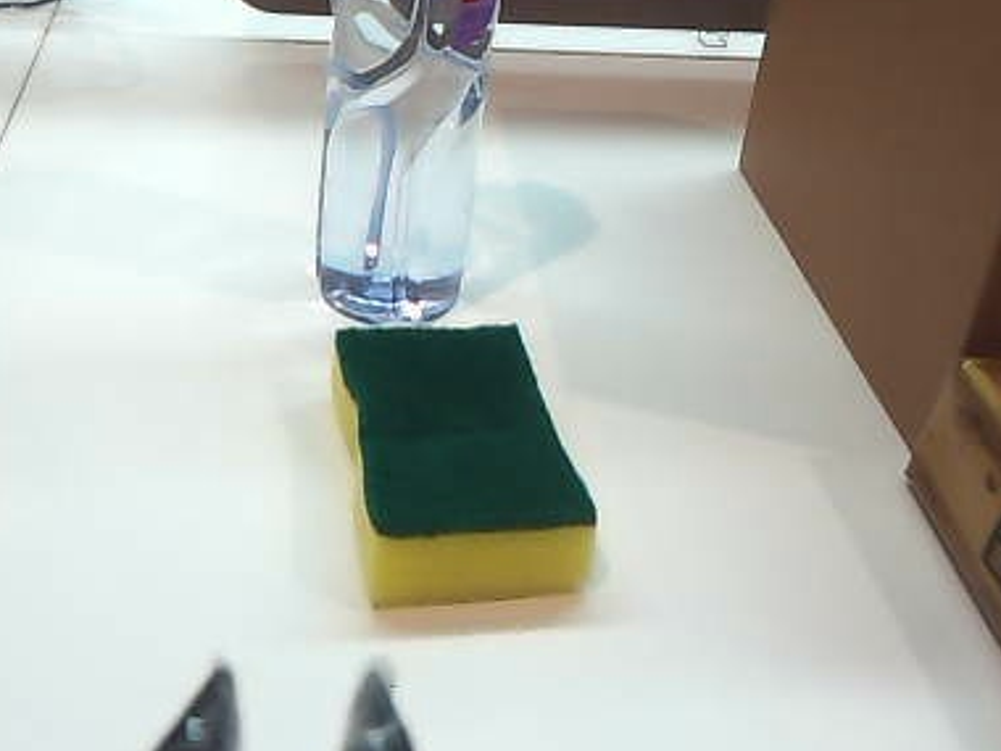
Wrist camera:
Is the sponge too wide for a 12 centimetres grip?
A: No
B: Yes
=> A
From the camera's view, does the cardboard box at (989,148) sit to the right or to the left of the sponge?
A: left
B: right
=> B
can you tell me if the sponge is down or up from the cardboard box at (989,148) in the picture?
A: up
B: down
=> B
